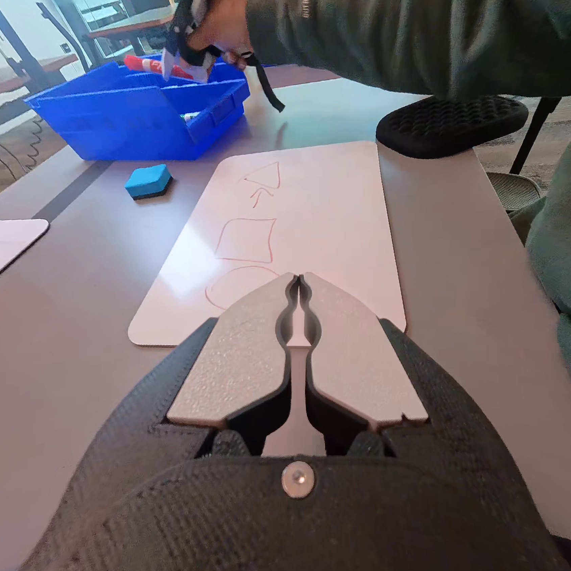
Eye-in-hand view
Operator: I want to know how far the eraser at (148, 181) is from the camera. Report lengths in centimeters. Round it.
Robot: About 39cm
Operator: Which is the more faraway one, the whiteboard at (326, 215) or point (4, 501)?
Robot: The whiteboard at (326, 215)
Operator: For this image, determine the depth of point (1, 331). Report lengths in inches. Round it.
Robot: About 11in
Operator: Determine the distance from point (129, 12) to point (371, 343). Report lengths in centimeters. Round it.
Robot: About 658cm
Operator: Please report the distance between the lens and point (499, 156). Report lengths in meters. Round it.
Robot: About 1.51m
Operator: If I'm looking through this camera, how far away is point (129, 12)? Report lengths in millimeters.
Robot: About 4522mm
